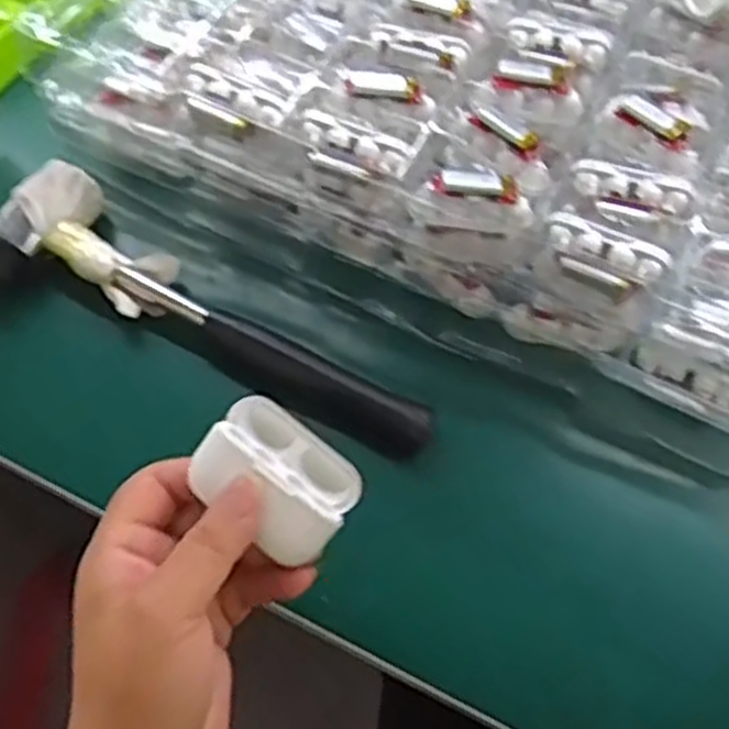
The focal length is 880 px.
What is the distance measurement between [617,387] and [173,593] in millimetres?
251

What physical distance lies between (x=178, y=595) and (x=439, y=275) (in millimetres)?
218

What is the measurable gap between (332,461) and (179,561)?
8.1 cm

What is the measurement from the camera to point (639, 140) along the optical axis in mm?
466

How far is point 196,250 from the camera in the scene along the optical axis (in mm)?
526

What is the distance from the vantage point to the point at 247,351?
47.7 centimetres

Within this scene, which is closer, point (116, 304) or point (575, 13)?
point (116, 304)

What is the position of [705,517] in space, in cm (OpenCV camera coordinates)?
(17.1, 7.5, 45.6)

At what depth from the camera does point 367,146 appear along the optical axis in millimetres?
455

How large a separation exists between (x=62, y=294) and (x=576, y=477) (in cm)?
29.9

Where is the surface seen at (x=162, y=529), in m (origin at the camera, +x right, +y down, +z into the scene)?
(-0.085, 0.067, 0.384)

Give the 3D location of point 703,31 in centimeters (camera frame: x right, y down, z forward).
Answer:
(21.1, -20.7, 52.5)

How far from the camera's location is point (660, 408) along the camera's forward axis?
0.462 meters

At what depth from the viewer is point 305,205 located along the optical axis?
1.616ft

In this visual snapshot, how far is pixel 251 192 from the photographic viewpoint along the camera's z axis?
49.7 cm

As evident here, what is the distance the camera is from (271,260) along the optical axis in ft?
1.681

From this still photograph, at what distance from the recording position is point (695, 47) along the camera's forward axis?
0.535m

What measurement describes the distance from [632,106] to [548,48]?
0.225 feet

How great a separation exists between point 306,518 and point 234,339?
13.9 centimetres
